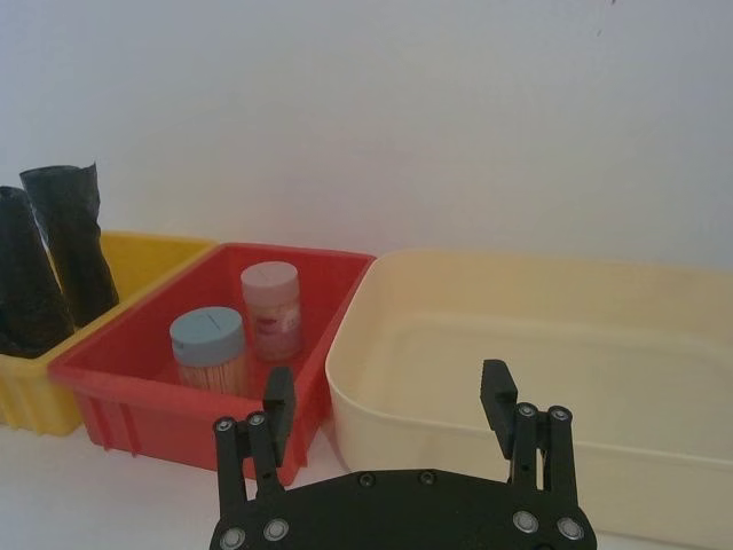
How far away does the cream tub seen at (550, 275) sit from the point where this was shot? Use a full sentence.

Relative to the camera, the cream tub seen at (550, 275) sits at a depth of 45.7cm.

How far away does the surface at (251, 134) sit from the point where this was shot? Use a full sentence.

Relative to the camera, the surface at (251, 134) sits at a depth of 52.0cm.

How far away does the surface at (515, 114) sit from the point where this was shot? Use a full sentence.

Relative to the camera, the surface at (515, 114) sits at a depth of 44.3cm.

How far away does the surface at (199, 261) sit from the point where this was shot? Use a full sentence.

Relative to the camera, the surface at (199, 261) sits at a depth of 45.6cm.

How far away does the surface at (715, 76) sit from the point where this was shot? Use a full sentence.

Relative to the camera, the surface at (715, 76) sits at a depth of 38.2cm.

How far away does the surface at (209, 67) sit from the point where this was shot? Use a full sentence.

Relative to the camera, the surface at (209, 67) sits at a depth of 50.0cm.

